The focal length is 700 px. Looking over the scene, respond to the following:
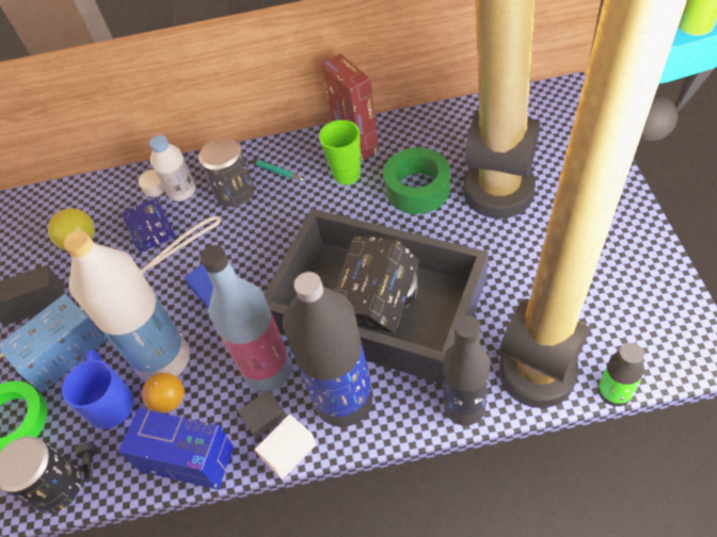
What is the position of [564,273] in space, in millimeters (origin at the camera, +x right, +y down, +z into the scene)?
(236, 5, 793)

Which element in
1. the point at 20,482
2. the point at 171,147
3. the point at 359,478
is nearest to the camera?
the point at 20,482

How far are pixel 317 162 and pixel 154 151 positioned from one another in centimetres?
29.6

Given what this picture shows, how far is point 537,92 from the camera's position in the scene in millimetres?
1356

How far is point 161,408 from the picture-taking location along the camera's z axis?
1016 millimetres

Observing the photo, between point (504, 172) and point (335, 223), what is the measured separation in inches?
11.13

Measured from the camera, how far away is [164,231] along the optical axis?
1225 mm

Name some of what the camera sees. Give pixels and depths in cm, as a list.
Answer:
- cap (150, 183): 129.9 cm
- box (377, 280): 99.7 cm
- bottle (622, 375): 90.8 cm

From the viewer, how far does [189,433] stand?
937mm

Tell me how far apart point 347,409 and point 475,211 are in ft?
1.430

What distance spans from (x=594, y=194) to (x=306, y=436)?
506 mm

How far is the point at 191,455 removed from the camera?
3.013ft

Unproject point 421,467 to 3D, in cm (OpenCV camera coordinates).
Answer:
(14.7, 46.1, 161.3)

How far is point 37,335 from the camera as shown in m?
1.069

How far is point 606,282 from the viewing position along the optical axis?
1.094 metres

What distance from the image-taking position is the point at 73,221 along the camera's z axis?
1.207 m

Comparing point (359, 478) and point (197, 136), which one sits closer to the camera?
point (197, 136)

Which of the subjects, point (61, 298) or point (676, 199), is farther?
point (676, 199)
